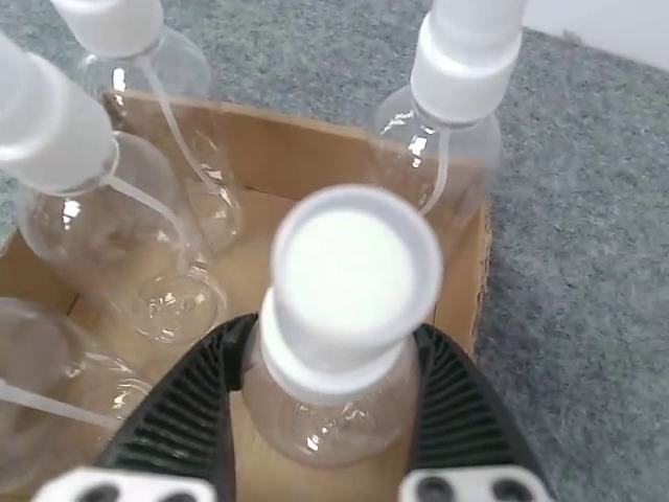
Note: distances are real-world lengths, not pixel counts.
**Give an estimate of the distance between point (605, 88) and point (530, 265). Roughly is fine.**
141 mm.

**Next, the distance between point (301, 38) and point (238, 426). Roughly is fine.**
227 mm.

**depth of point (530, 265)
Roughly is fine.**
225 mm.

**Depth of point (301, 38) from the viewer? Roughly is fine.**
291 mm.

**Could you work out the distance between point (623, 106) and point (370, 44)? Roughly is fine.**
156 mm.

